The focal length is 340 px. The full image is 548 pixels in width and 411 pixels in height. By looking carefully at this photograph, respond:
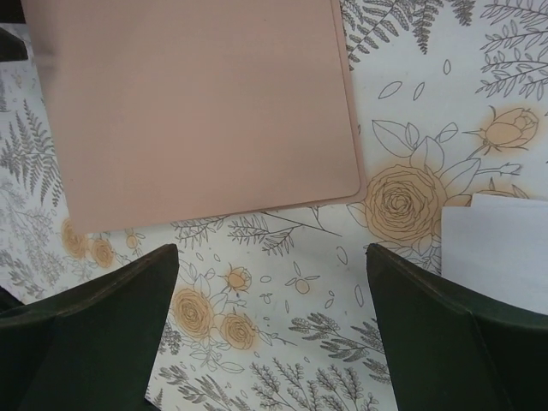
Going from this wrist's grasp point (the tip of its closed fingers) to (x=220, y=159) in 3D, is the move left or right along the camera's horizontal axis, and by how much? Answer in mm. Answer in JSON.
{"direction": "left", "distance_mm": 33}

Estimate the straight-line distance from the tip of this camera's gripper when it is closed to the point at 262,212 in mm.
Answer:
64

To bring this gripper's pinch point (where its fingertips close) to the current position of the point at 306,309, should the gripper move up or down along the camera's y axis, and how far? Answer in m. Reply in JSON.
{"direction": "down", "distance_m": 0.042}

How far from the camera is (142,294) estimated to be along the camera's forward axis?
0.109 metres

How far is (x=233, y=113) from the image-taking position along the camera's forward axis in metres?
0.209

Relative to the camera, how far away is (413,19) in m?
0.156

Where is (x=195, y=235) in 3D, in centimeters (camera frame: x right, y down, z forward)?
(-5.6, 1.8, 23.9)

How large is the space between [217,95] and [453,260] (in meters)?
0.163

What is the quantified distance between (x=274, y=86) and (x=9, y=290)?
40.1 cm

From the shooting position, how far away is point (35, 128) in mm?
315

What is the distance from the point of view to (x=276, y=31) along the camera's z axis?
7.41 inches

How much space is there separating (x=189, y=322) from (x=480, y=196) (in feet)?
0.691

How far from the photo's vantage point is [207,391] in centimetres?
25.8

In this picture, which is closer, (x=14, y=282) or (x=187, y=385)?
(x=187, y=385)

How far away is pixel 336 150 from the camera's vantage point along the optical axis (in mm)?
182

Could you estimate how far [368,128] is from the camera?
173 mm

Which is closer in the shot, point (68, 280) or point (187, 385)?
point (187, 385)

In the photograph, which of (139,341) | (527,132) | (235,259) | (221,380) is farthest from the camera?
(221,380)

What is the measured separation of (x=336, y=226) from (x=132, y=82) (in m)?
0.172

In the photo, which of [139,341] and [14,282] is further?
[14,282]

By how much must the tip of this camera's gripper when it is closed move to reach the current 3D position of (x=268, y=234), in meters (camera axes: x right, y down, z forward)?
(-0.002, -0.004, 0.062)

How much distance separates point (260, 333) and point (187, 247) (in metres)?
0.080

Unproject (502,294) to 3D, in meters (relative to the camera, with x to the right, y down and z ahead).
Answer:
(0.107, 0.040, 0.156)

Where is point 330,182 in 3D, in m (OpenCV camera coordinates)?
(0.031, -0.015, 0.187)

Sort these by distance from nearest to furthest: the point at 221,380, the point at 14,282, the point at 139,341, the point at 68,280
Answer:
the point at 139,341 < the point at 221,380 < the point at 68,280 < the point at 14,282

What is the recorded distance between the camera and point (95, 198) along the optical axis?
0.269 m

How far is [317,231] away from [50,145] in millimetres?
267
